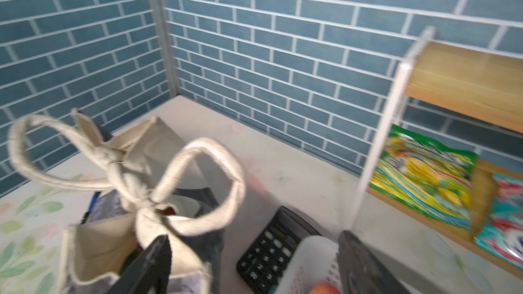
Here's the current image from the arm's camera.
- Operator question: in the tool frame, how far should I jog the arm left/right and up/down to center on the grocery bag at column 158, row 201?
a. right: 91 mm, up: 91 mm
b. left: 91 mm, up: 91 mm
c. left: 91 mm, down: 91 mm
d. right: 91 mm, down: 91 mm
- c
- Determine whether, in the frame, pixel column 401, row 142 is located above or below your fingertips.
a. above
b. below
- a
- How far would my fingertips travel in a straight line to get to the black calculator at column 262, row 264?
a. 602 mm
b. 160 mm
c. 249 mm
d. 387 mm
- d
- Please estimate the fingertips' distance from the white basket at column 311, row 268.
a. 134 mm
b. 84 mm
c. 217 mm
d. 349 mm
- d
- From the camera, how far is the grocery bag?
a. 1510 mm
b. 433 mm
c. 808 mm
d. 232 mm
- d
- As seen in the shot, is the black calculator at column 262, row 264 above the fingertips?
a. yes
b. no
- b
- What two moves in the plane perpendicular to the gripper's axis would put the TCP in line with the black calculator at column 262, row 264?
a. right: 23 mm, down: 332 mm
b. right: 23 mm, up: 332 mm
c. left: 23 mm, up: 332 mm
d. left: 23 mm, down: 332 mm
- a
